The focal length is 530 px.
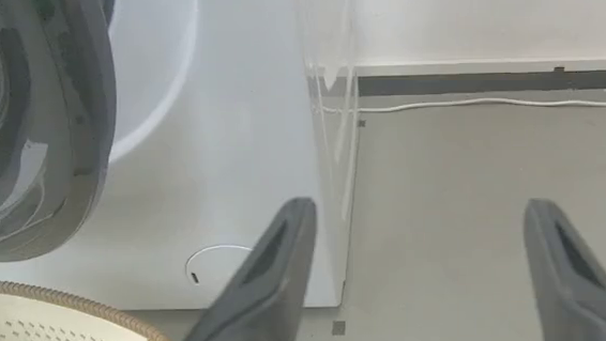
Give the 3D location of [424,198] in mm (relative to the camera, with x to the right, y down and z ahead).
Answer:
(191, 44, 811)

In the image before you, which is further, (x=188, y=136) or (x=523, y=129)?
(x=523, y=129)

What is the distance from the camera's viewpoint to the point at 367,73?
103.9cm

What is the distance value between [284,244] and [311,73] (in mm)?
373

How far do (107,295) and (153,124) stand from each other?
27.6 cm

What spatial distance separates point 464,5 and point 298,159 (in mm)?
590

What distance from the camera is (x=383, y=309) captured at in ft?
2.179

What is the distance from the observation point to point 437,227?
0.759 m

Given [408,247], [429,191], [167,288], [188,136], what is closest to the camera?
[188,136]

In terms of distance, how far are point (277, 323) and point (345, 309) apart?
611mm

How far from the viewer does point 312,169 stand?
504 millimetres

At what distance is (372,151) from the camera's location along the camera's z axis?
92.4 cm

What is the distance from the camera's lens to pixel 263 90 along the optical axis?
1.494 feet

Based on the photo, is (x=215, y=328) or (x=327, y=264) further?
(x=327, y=264)

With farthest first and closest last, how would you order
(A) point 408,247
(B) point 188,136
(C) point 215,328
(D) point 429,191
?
(D) point 429,191, (A) point 408,247, (B) point 188,136, (C) point 215,328

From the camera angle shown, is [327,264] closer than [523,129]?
Yes

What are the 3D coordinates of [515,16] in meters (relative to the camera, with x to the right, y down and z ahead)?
(0.386, -0.285, 0.912)

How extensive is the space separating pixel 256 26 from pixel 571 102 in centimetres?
76.5

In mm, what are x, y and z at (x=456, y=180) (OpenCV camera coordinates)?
(250, 16, 832)

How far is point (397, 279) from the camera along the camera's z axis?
2.283 ft

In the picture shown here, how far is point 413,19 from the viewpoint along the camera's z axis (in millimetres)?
961

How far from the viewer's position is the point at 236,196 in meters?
0.539

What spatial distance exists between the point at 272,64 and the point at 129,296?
1.240 ft
